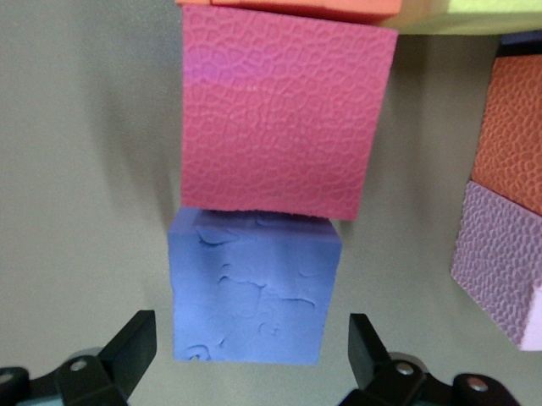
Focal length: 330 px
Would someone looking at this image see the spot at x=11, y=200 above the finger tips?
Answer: yes
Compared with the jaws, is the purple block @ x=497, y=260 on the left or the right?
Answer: right
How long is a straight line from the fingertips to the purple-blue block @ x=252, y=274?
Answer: roughly 2.5 in
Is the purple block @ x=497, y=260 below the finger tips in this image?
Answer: no
